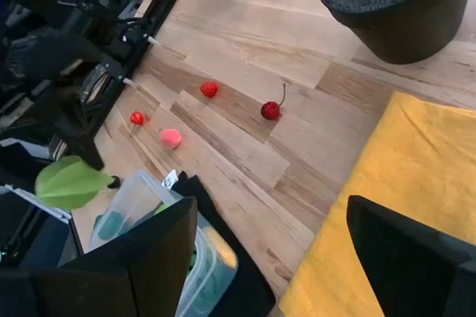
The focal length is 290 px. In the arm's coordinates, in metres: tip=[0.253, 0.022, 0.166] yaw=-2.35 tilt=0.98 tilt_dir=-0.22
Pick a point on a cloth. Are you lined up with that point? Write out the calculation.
Cloth: at (440, 168)
Where the gripper would land, going straight down: (395, 250)
Error right in the image ≈ 0.047 m
Error up in the image ≈ 0.059 m
Image right, in the arm's axes = (cos(yaw), sin(yaw)) = (cos(-2.35), sin(-2.35)) = (-0.703, -0.711)
Image up, in the arm's axes = (-sin(yaw), cos(yaw)) = (0.711, -0.703)
Move = error right * image right + error up * image up = 0.047 * (-0.703, -0.711) + 0.059 * (0.711, -0.703) = (0.009, -0.075) m
Target = tip + move = (0.253, 0.022) + (0.009, -0.075) = (0.262, -0.053) m
Length of the move = sqrt(0.009^2 + (-0.075)^2) = 0.076 m
Lined up (within 0.02 m)? 0.076 >= 0.02, so no
